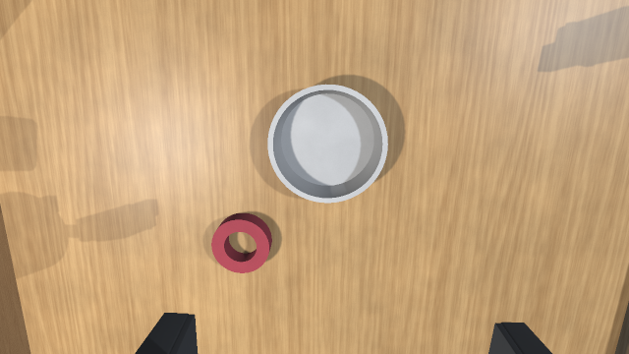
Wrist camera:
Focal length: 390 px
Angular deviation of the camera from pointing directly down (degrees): 15
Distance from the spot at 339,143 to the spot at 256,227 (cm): 11.3
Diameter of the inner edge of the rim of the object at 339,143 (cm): 9.5
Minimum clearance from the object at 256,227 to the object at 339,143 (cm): 5.3
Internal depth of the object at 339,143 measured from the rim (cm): 2.5
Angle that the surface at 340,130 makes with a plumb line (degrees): 90
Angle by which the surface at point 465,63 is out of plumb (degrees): 90
